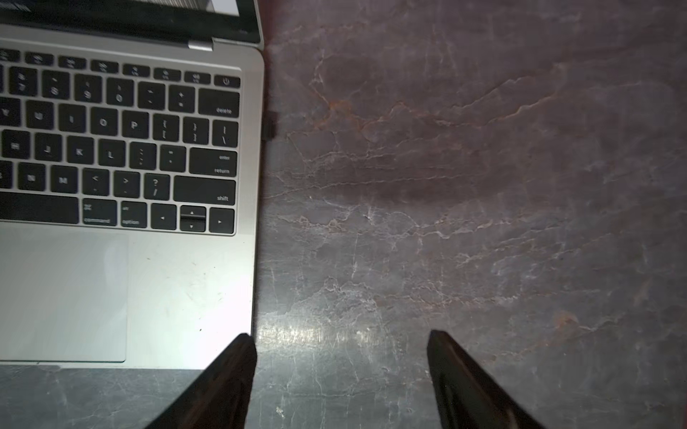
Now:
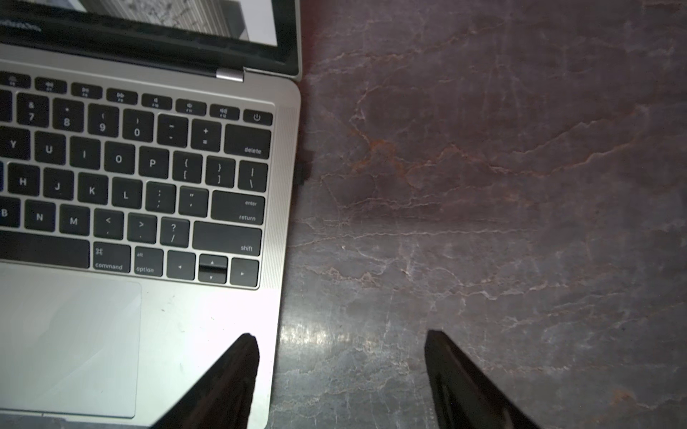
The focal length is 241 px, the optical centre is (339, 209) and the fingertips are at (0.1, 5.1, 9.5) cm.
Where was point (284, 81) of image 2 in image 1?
[249, 49]
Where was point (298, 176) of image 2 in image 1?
[266, 133]
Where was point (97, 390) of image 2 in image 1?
[90, 338]
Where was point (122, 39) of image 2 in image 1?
[102, 15]
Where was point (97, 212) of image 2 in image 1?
[84, 172]
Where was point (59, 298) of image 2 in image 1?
[51, 252]
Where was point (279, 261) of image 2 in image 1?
[252, 209]
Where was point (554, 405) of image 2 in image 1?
[507, 332]
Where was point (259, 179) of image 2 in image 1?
[231, 136]
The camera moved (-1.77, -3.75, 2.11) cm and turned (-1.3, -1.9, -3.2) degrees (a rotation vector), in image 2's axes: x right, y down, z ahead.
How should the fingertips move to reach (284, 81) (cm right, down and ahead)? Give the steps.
In image 1: (249, 49)
Lens distortion: small, but non-square pixels can throw off triangulation
Depth ≈ 14.0 cm
Right of the camera ≈ -3.2 cm
Down from the camera ≈ -6.9 cm
From the fingertips = (right, down, depth) − fingertips = (-3.2, -6.9, 14.0) − (0.1, 5.1, 9.5) = (-3.3, -12.0, 4.5) cm
Would the fingertips close on that exact spot? no
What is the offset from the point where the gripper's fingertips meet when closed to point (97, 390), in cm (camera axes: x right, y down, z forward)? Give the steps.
In image 1: (90, 338)
Lens distortion: small
With the camera's turn undone = (90, 338) rotated by (1.3, 1.9, 3.2) degrees = (102, 314)
Parallax in y = 314 − 390 = -76 px
Pixels from centre = 314 − 209 = 105 px
Depth = (focal length × move down − pixels from centre × move ahead) ÷ parallax = (241 × (-3.75) − 105 × 2.11) ÷ (-76) = (-903.75 − 221.55) ÷ (-76) = -1125.3 ÷ (-76) = 14.8 cm
Right of the camera ≈ -14.9 cm
Down from the camera ≈ 10.4 cm
From the fingertips = (right, down, depth) − fingertips = (-14.9, 10.4, 14.8) − (0.1, 5.1, 9.5) = (-15.0, 5.3, 5.3) cm
Would the fingertips close on that exact spot? no
